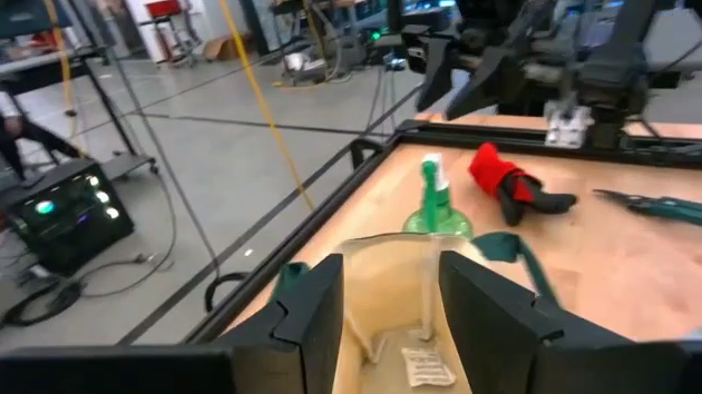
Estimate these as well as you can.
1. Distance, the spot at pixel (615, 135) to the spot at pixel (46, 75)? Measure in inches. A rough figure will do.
131
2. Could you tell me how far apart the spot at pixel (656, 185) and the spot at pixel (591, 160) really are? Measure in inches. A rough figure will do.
4
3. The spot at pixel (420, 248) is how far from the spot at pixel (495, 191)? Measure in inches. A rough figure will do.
10
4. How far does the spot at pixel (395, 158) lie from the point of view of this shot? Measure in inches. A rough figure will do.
28
